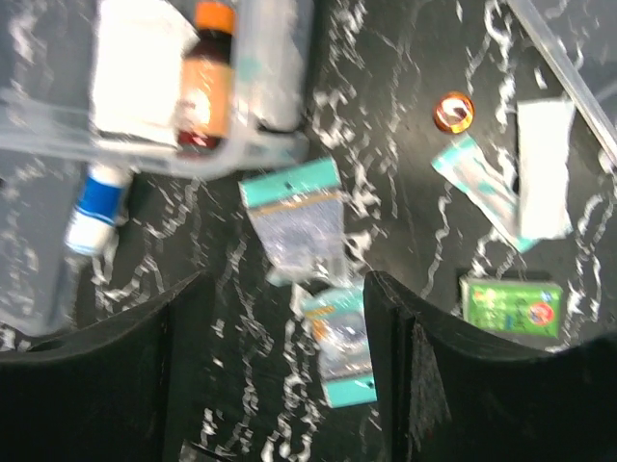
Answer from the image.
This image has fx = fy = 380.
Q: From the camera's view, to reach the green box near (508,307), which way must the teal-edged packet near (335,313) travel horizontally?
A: right
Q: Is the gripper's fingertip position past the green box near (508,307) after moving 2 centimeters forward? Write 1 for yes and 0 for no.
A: 0
